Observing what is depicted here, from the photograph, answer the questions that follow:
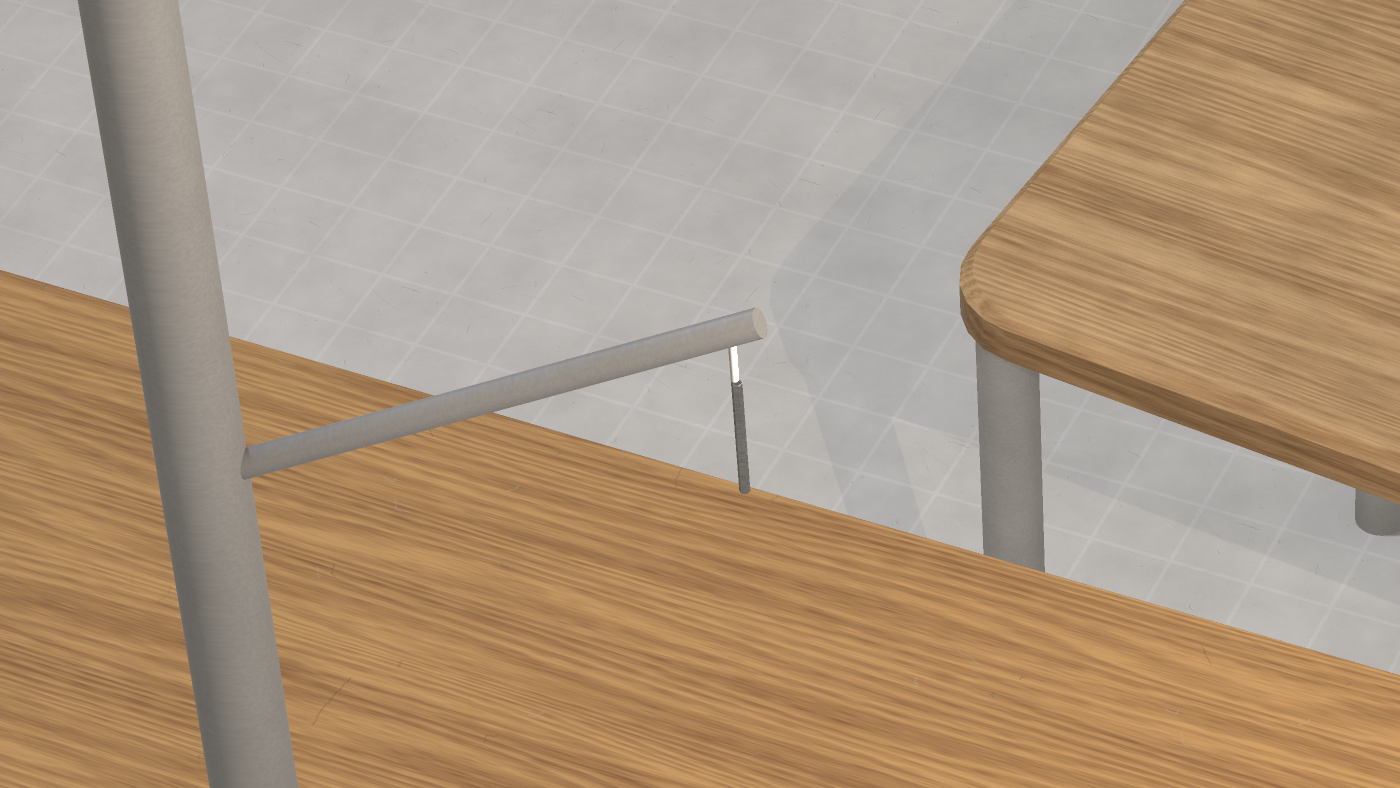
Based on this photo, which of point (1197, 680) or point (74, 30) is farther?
point (74, 30)

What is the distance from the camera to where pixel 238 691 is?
5.542 ft

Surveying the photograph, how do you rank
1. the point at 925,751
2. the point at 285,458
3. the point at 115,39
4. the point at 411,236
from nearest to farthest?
the point at 115,39 → the point at 285,458 → the point at 925,751 → the point at 411,236

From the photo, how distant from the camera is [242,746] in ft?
5.592

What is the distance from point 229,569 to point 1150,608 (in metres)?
0.447

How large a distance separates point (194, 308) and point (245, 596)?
11.1cm

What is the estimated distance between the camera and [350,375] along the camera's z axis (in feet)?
6.928

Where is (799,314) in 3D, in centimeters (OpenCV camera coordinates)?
(5.6, -4.4, 327.4)

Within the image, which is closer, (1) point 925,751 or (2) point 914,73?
(1) point 925,751

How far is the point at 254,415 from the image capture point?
82.63 inches

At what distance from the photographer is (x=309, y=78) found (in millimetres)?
3455

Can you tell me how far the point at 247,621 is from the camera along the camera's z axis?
1.673 m

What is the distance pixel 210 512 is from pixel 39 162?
179.6 centimetres

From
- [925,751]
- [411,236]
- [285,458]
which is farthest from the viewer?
[411,236]

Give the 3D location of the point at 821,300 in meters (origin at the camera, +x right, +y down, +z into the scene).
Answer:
(0.068, -0.052, 3.281)

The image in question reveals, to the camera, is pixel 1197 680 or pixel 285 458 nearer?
pixel 285 458

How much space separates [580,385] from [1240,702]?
437mm

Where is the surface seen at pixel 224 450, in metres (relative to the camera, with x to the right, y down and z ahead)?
(-0.132, 0.016, 1.630)

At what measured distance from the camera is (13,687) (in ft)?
6.574

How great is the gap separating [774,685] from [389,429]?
389 millimetres

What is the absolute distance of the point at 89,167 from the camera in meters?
3.406

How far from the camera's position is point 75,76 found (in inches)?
136.59

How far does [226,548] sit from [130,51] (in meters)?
0.181
